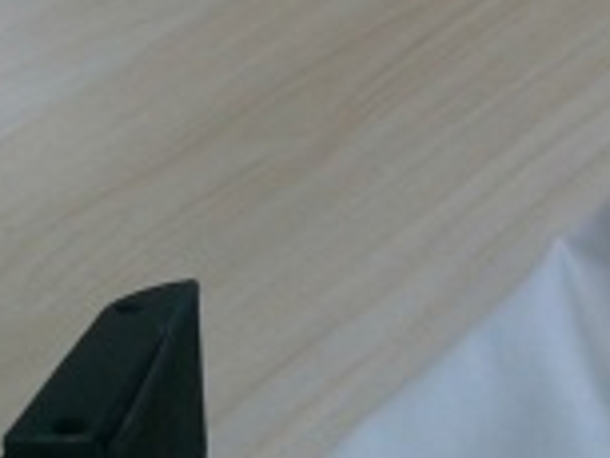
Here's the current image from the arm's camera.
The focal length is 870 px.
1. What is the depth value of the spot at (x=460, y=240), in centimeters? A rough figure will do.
Somewhere near 23 cm.
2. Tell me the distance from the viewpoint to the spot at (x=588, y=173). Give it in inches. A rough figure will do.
9 in from the camera.
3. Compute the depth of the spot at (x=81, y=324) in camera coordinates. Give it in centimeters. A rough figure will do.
23 cm or so.
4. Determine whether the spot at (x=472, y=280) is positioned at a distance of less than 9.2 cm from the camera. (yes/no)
no
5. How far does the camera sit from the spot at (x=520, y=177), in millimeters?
That's 235 mm.
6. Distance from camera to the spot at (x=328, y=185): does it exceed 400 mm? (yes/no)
no
